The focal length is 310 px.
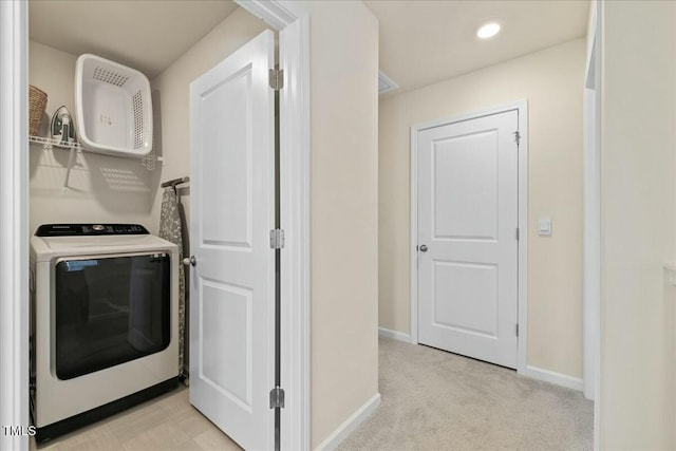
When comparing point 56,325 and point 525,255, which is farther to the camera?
point 525,255

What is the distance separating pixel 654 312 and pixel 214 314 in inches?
75.3

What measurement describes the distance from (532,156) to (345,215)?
5.29ft

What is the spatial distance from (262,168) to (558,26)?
2.11 m

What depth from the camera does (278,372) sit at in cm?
141

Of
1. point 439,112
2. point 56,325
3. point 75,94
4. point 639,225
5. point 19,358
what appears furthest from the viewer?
point 439,112

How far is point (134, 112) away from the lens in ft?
8.02

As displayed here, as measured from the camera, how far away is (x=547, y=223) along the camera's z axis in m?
2.21

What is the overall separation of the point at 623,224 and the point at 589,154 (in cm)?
109

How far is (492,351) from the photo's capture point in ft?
8.05

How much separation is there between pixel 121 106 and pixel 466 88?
2828mm

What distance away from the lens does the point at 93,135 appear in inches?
89.8

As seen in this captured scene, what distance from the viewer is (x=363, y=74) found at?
177 centimetres

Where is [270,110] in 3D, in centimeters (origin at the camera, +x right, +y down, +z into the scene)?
(-30, -52, 137)

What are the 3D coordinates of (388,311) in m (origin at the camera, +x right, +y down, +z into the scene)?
(0.50, 0.86, 3.06)

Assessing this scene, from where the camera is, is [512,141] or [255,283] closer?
[255,283]

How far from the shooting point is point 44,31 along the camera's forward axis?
2.02 metres

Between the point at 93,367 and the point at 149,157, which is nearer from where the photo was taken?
the point at 93,367

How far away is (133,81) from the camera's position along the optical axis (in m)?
2.39

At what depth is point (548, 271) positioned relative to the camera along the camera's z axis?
2.21 metres

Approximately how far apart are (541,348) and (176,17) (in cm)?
333

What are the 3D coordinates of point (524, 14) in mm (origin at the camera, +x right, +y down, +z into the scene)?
(1128, -1278, 1851)

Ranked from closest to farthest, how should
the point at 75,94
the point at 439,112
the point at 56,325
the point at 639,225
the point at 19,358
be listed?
1. the point at 19,358
2. the point at 639,225
3. the point at 56,325
4. the point at 75,94
5. the point at 439,112
